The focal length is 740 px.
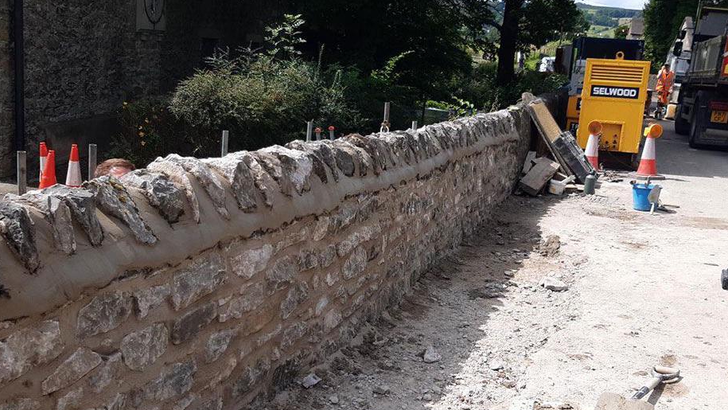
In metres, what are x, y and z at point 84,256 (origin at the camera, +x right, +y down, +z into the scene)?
(-0.94, 0.17, 2.51)

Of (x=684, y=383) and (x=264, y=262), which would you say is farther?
(x=684, y=383)

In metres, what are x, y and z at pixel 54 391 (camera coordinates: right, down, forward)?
(-1.00, 0.60, 2.42)

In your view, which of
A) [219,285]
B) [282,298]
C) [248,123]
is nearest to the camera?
[219,285]

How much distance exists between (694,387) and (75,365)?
3762 millimetres

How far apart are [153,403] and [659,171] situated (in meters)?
12.5

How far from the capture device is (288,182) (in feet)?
12.8

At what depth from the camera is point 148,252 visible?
111 inches

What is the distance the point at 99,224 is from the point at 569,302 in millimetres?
4667

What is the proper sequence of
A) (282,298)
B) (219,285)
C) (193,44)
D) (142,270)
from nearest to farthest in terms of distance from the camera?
(142,270) → (219,285) → (282,298) → (193,44)

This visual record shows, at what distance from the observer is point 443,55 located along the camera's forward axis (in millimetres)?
15951

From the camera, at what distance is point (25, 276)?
2250 millimetres

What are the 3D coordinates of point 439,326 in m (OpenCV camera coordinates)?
(0.57, 0.91, 5.55)

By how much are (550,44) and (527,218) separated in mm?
40382

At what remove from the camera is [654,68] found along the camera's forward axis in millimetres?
38733

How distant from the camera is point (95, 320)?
8.47 feet

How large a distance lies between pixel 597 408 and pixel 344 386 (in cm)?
142

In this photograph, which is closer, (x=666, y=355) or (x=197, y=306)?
(x=197, y=306)

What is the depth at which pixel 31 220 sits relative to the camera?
2331 mm

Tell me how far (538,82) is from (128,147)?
1257 centimetres

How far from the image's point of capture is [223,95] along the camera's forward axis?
462 inches

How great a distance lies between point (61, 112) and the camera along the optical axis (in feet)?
40.6

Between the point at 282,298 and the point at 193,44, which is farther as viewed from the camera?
the point at 193,44
